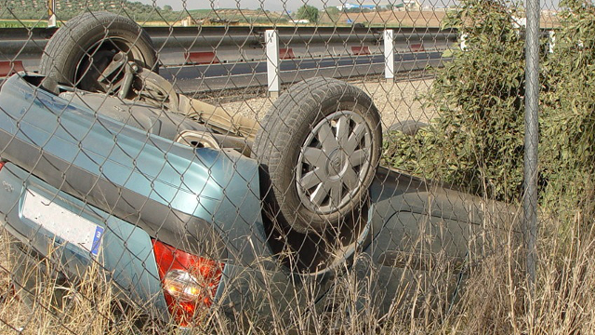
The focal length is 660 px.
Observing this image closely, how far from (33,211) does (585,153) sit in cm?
329

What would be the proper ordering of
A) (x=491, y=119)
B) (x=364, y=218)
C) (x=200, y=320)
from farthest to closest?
(x=491, y=119)
(x=364, y=218)
(x=200, y=320)

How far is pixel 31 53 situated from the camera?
30.3 ft

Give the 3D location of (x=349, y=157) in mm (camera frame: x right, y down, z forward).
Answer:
(217, -41, 2789)

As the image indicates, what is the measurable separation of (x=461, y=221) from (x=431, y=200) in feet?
0.73

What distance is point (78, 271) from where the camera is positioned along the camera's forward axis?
8.46 feet

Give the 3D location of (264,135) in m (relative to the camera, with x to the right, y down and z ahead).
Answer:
(-0.13, -0.12, 2.56)

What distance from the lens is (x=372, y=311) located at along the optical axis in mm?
2715

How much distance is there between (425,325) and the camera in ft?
9.14

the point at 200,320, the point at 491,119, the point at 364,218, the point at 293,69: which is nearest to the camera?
the point at 200,320

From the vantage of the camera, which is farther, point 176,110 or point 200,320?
point 176,110

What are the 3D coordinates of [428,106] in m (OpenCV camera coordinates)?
(0.85, -0.40, 4.31)

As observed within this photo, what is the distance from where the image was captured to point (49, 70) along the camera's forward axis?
3.81 m

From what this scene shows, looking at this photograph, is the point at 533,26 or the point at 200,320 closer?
the point at 200,320

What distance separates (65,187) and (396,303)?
4.74 ft

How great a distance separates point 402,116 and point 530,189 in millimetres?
5546

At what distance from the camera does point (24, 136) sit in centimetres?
276

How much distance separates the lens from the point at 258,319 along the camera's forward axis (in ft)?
8.35

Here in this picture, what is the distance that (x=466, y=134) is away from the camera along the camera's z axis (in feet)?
14.8

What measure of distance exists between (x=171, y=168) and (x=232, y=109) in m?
5.97

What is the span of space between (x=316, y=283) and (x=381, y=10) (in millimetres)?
1340

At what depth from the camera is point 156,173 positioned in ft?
8.05

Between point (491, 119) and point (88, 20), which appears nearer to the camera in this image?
point (88, 20)
